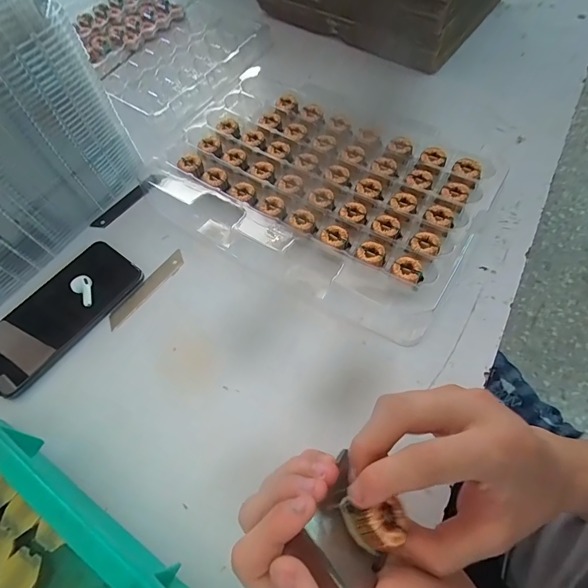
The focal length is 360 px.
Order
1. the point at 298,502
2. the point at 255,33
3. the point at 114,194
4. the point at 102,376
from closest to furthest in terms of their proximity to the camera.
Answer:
1. the point at 298,502
2. the point at 102,376
3. the point at 114,194
4. the point at 255,33

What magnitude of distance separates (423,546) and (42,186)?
42.5 cm

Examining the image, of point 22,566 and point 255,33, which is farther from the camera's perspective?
point 255,33

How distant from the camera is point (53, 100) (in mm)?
321

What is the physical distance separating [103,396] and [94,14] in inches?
24.27

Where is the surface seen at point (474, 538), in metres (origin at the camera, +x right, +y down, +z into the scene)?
(0.088, 0.119, 0.176)

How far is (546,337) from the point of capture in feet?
3.400

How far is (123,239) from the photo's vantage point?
1.291ft

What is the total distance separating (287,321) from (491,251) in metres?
0.215

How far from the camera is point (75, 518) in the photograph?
0.208 m

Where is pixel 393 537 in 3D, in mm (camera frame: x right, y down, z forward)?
(48, 116, 174)

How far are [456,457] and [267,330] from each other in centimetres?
20.1

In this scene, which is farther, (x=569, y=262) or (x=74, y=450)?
(x=569, y=262)

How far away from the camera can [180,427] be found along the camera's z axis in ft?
1.004

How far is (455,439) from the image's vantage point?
0.580 feet

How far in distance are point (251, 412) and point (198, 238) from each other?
7.48 inches

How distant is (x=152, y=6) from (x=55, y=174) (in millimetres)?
409

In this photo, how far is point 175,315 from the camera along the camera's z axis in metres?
0.352

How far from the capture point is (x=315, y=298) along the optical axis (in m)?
0.352

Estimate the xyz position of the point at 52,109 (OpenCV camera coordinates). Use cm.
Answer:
(-21.7, -16.5, 32.6)

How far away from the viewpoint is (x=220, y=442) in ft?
0.987

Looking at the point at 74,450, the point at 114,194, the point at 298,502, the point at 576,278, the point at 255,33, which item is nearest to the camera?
the point at 298,502

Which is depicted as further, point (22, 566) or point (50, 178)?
point (50, 178)
